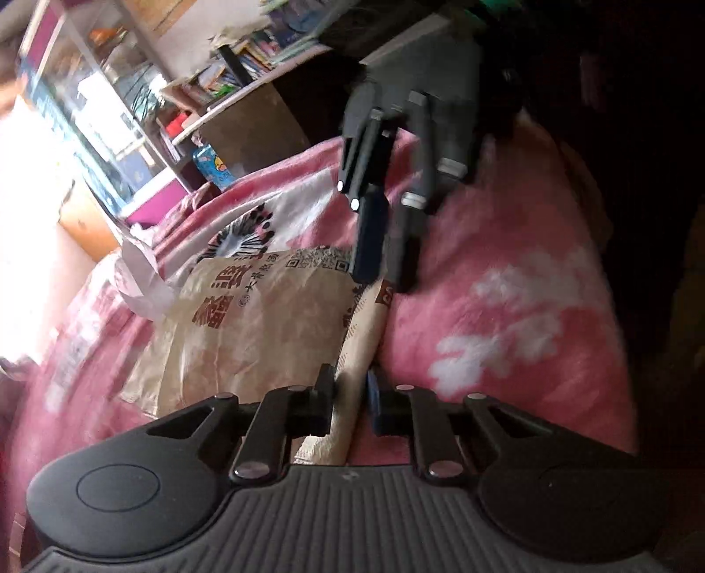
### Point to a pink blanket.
(506, 246)

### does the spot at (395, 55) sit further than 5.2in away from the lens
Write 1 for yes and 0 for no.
1

